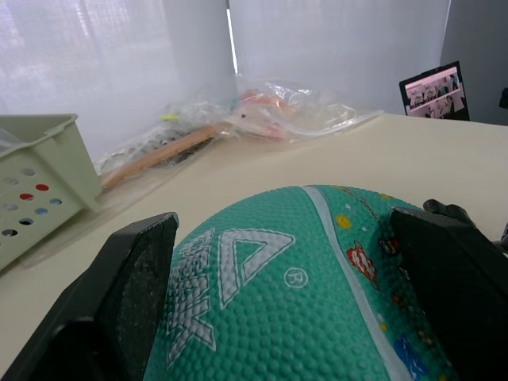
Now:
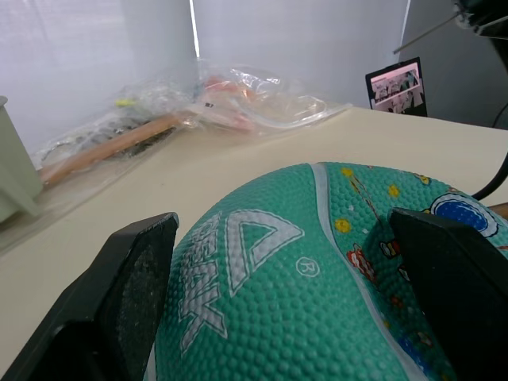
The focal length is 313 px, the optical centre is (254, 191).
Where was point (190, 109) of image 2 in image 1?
[227, 121]
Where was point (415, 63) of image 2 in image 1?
[454, 68]
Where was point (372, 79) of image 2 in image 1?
[407, 86]
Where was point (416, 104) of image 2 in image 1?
[456, 109]
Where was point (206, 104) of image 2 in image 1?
[242, 115]
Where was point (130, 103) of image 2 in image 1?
[174, 117]
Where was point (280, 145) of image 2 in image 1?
[310, 151]
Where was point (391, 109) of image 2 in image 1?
[428, 115]
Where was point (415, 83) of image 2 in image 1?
[455, 88]
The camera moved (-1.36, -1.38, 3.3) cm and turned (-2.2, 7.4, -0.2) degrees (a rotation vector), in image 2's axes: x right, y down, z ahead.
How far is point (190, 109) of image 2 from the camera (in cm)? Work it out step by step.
Same point in image 1: (227, 121)
Lens distortion: small
With the camera's turn undone = (227, 121) rotated by (2.2, -7.4, 0.2) degrees = (185, 107)
Disparity in x = 185 - 190 = -5 px, too small to triangulate
Depth by eye ~ 50.4 cm
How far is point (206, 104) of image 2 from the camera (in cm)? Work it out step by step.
Same point in image 1: (242, 115)
Lens distortion: small
With the camera's turn undone = (242, 115) rotated by (2.2, -7.4, 0.2) degrees = (201, 101)
Disparity in x = 201 - 206 = -5 px, too small to triangulate
Depth by eye ~ 53.4 cm
